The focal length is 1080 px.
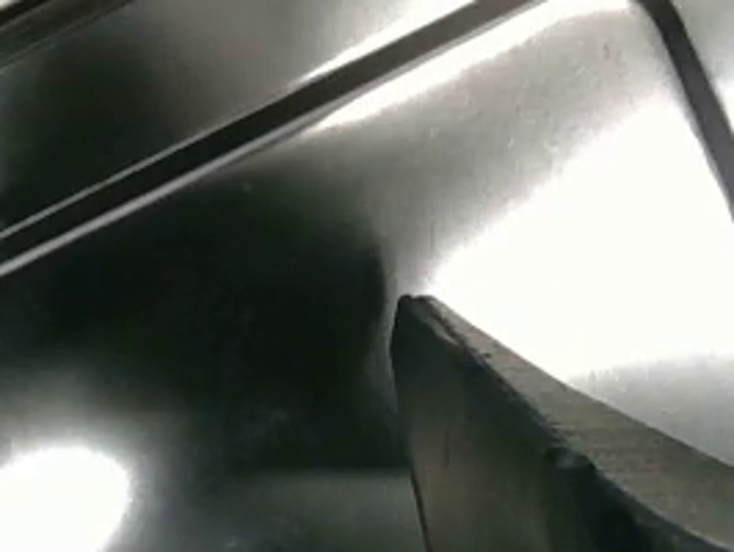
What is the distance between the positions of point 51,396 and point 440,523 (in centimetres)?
6.8

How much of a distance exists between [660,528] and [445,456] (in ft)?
0.168

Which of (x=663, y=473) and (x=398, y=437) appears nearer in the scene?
(x=663, y=473)

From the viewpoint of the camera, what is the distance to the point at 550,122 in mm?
167

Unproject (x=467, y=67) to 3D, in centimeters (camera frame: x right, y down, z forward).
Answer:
(1.5, -3.1, 16.3)

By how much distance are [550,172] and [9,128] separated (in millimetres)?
83

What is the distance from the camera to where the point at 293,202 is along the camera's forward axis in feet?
0.541

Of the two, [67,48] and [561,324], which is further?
[561,324]

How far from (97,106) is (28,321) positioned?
1.40 inches

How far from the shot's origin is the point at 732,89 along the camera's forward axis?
17.0cm

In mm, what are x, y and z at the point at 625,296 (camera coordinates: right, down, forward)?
(39, 3, 176)

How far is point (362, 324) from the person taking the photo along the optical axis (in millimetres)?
171

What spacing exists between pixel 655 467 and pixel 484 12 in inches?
3.42

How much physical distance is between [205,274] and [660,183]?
2.79 inches

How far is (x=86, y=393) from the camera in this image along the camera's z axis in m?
0.168

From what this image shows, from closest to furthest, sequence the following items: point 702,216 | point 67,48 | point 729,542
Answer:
point 729,542 → point 67,48 → point 702,216

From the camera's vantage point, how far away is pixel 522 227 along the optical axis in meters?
0.171

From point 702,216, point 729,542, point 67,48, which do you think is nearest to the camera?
point 729,542

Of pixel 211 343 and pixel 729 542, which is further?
pixel 211 343

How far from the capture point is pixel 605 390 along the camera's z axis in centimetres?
18.0

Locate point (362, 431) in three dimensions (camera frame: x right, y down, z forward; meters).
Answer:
(-0.001, 0.024, 0.176)

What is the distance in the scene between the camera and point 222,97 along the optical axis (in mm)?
159

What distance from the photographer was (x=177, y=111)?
0.520 ft
